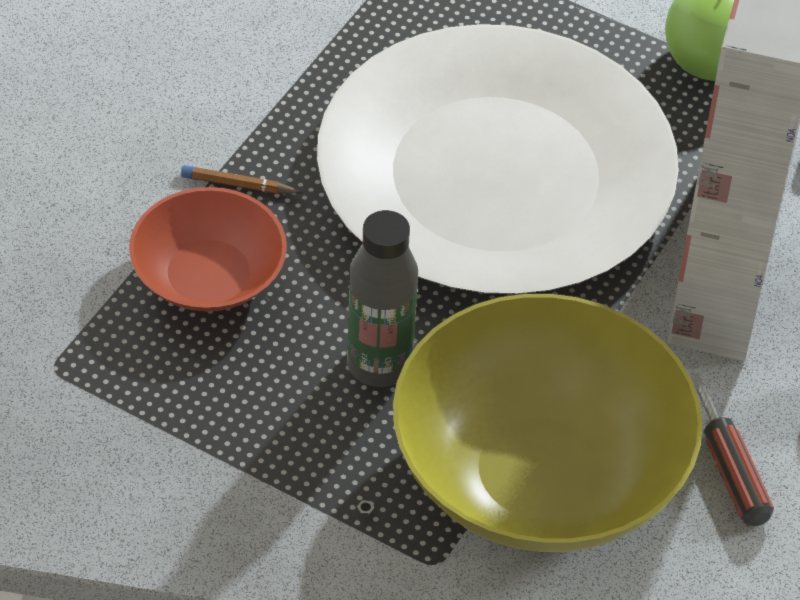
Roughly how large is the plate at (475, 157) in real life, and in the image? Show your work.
Actual size ≈ 25.4 cm
Edge pixels: (317, 152), (677, 165)
Apparent size = √((677 - 317)² + (165 - 152)²) = 360 px
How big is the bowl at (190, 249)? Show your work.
Actual size ≈ 10.6 cm
Edge pixels: (129, 249), (286, 249)
Apparent size = 286 - 129 = 157 px
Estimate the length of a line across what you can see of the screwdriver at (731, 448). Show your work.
Actual size ≈ 2.2 cm
Edge pixels: (713, 457), (743, 443)
Apparent size = √((743 - 713)² + (457 - 443)²) = 33 px
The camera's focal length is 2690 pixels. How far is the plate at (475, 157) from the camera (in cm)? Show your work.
Depth = focal length × actual size / apparent size = 2690 × 25.4 / 360 = 189.8 cm
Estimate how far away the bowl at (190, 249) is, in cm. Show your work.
Depth = focal length × actual size / apparent size = 2690 × 10.6 / 157 = 181.6 cm
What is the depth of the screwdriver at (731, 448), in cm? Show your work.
Depth = focal length × actual size / apparent size = 2690 × 2.2 / 33 = 179.3 cm
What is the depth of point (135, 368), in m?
1.794
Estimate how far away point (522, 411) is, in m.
1.776
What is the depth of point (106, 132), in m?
1.927
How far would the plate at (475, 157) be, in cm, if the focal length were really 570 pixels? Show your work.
Depth = focal length × actual size / apparent size = 570 × 25.4 / 360 = 40.2 cm
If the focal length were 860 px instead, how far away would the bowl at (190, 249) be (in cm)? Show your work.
Depth = focal length × actual size / apparent size = 860 × 10.6 / 157 = 58.1 cm
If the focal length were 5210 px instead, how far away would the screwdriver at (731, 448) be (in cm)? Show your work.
Depth = focal length × actual size / apparent size = 5210 × 2.2 / 33 = 347.3 cm
